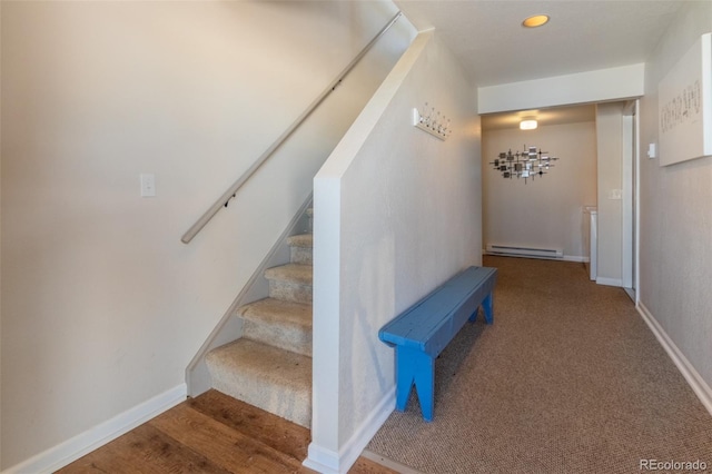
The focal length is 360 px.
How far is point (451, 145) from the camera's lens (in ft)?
9.51

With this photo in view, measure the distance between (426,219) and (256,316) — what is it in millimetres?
1241

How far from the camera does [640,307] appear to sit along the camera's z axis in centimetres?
333

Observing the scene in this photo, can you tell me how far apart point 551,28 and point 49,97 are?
288 centimetres

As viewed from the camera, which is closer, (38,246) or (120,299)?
(38,246)

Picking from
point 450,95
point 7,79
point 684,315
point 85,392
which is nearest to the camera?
point 7,79

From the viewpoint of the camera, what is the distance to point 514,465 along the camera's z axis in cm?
144

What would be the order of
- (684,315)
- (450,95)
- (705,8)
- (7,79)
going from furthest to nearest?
(450,95) → (684,315) → (705,8) → (7,79)

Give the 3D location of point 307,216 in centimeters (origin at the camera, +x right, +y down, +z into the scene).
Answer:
(-39, -17, 289)

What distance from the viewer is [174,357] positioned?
1.90 metres

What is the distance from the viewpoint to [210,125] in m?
2.04

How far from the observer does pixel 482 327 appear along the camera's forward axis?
3008 mm

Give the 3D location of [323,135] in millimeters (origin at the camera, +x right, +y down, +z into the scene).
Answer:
(-279, -867, 3045)

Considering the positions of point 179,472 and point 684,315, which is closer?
point 179,472

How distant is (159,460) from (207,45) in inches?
81.1

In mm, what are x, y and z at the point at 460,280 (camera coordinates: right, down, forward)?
(794, 335, 2729)

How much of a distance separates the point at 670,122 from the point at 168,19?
3027mm

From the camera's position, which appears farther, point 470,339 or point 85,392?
point 470,339

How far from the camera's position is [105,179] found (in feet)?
5.20

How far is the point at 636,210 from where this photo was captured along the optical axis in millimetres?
3426

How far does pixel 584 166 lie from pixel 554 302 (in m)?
3.49

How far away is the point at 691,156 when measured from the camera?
196cm

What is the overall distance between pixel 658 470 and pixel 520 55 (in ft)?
9.28
